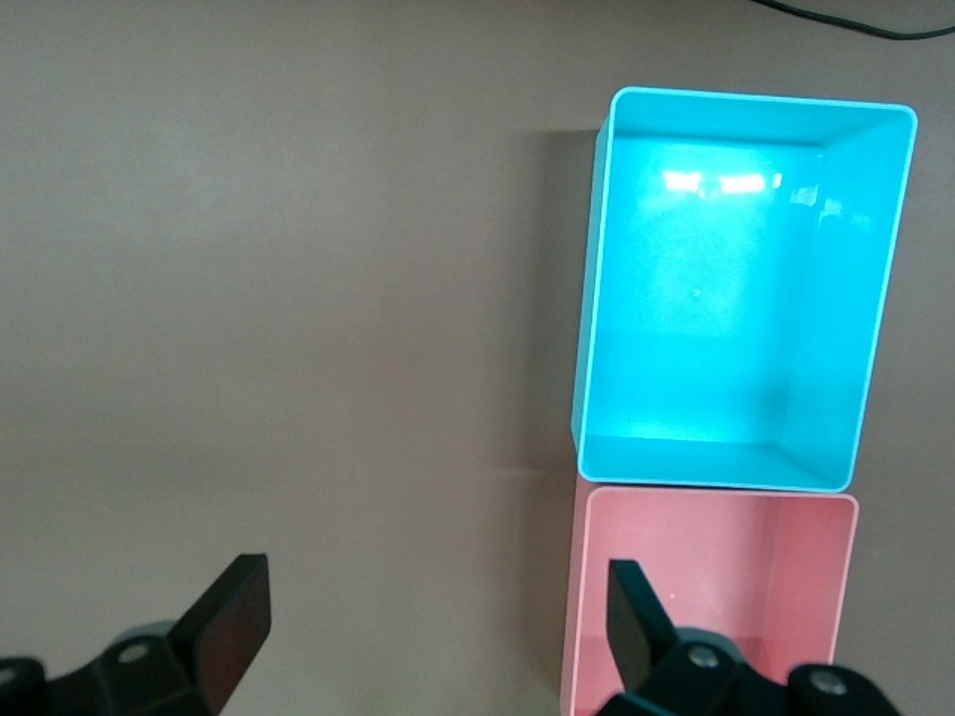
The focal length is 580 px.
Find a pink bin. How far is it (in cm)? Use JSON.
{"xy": [743, 566], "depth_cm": 61.7}
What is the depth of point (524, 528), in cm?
61.2
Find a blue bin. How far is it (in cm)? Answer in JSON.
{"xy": [743, 209], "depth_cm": 55.3}
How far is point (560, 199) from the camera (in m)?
0.550
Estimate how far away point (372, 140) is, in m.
0.539
